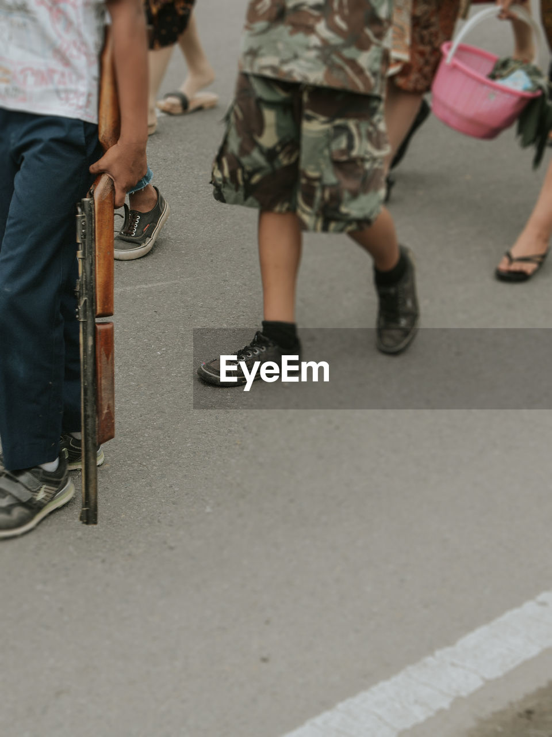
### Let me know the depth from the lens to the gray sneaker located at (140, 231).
270cm

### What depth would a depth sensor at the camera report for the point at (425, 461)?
528cm

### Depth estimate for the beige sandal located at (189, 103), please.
403cm

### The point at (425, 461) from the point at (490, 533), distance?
51cm

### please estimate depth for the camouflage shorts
256cm

